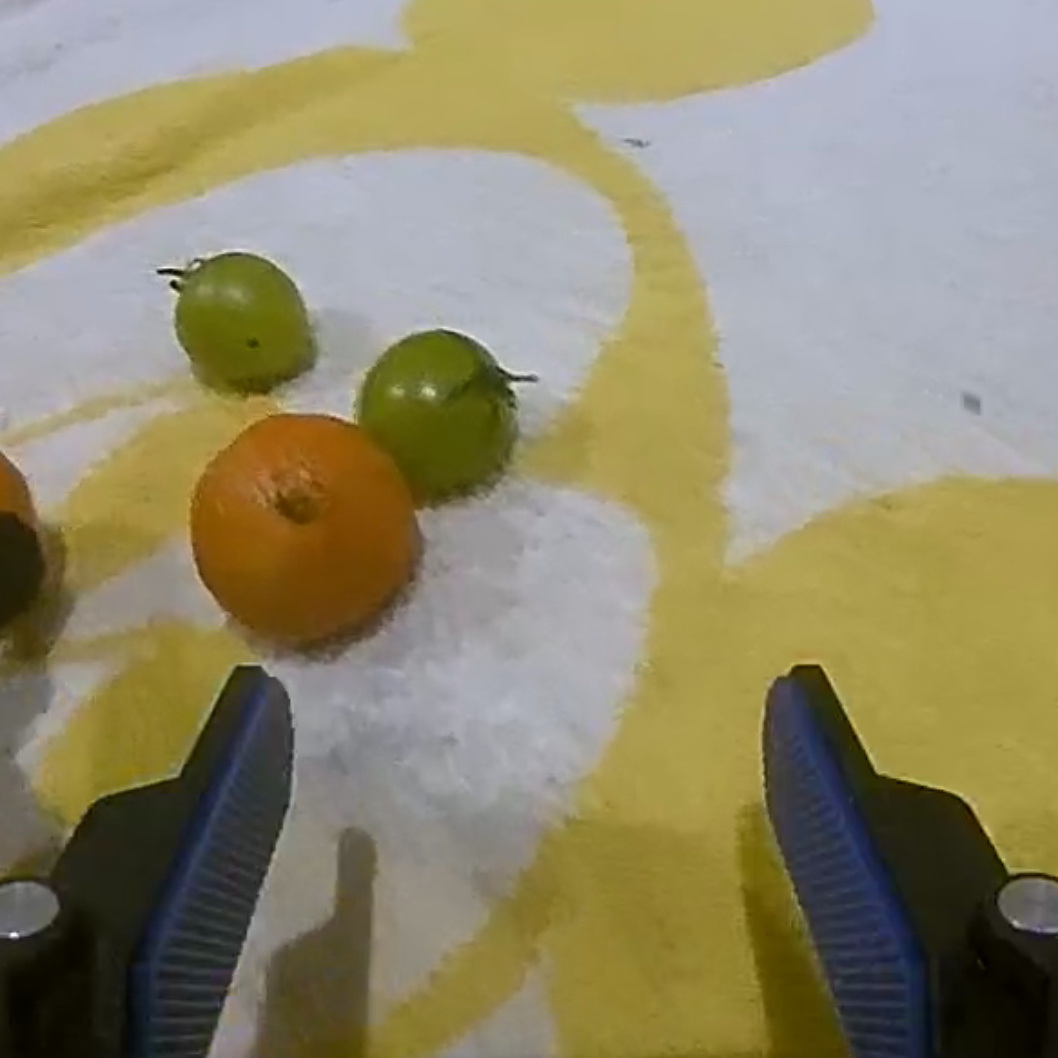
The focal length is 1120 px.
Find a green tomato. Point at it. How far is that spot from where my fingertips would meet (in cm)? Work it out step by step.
Where the fingertips would meet: pixel (529, 723), depth: about 12.9 cm
Green tomato: pixel (242, 318), depth: about 23.3 cm
Ahead = object depth - fingertip depth = 23.3 - 12.9 = 10.4 cm
Right of the fingertips: about -6.0 cm
Down from the fingertips: about -5.7 cm
Distance = sqrt(ahead^2 + right^2 + down^2) = sqrt(10.4^2 + (-6.0)^2 + (-5.7)^2) = 13.3 cm
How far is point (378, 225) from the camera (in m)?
0.273
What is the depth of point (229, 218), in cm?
28.8
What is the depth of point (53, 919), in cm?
7.4
